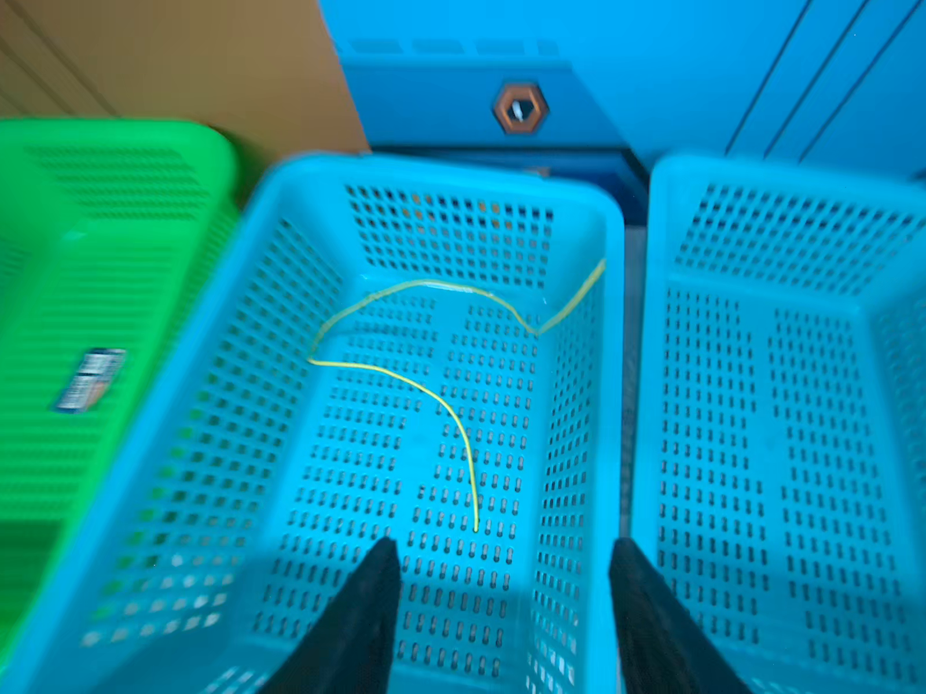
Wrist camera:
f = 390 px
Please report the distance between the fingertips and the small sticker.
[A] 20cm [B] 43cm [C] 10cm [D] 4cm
[B] 43cm
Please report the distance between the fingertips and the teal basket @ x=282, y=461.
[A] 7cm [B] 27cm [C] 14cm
[B] 27cm
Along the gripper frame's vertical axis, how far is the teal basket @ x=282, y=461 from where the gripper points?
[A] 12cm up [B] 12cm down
[B] 12cm down
